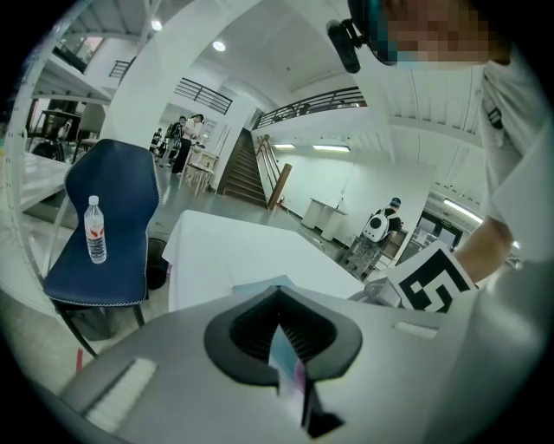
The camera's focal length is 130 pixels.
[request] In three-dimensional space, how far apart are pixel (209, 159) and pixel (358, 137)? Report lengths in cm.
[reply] The distance is about 348.3 cm.
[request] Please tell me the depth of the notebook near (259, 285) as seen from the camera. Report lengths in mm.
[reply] 252 mm.
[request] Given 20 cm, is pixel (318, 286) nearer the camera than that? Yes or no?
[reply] No
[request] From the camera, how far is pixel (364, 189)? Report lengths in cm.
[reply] Around 272.9 cm.
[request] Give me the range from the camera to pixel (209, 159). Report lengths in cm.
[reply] The camera is 251.2 cm from pixel (209, 159).
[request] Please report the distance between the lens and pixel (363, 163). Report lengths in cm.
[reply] It's about 280.1 cm away.
